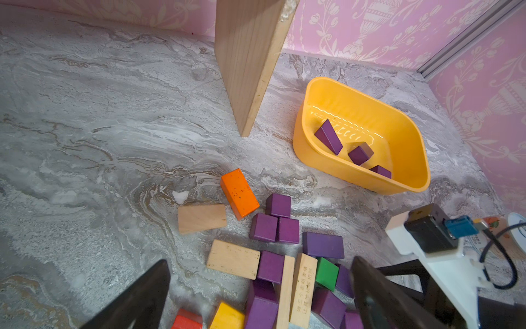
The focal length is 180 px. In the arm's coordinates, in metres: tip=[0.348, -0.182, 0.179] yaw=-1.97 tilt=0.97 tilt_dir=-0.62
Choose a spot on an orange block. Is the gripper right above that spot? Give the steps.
Orange block: at (239, 192)
Where the gripper would land: (225, 263)
Error right in the picture ~ 0.012 m
Error up in the picture ~ 0.081 m
Picture right, in the arm's axes = (cos(yaw), sin(yaw)) = (cos(-1.97), sin(-1.97)) = (-0.389, -0.921)
Picture up, in the arm's axes = (-sin(yaw), cos(yaw)) = (0.921, -0.389)
Move = error right * picture right + error up * picture up = 0.012 * (-0.389, -0.921) + 0.081 * (0.921, -0.389) = (0.070, -0.043) m
Goal = tip + move = (0.348, -0.182) + (0.070, -0.043) = (0.418, -0.225) m
Length of the move = sqrt(0.070**2 + (-0.043)**2) = 0.082 m
Lined up (within 0.02 m)? 0.082 >= 0.02, so no
